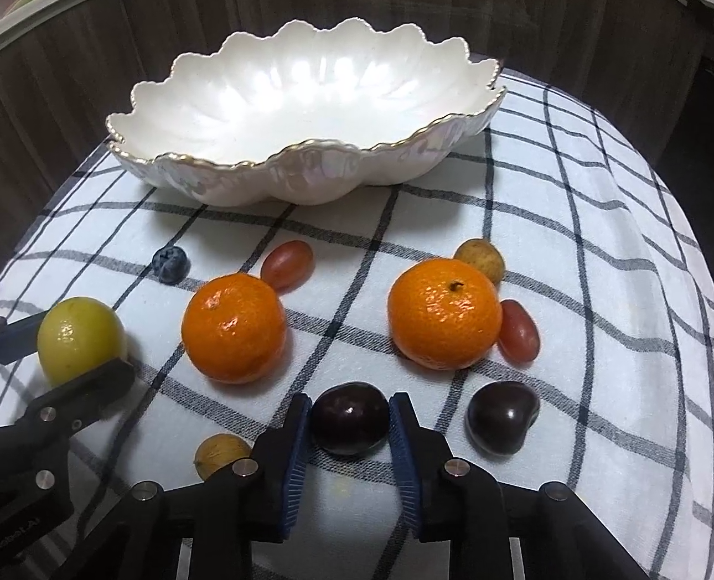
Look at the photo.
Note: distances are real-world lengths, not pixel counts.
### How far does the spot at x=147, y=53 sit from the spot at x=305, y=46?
roughly 80.8 cm

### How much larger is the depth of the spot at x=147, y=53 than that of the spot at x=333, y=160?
roughly 54.5 cm

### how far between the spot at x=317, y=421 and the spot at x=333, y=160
roughly 10.0 cm

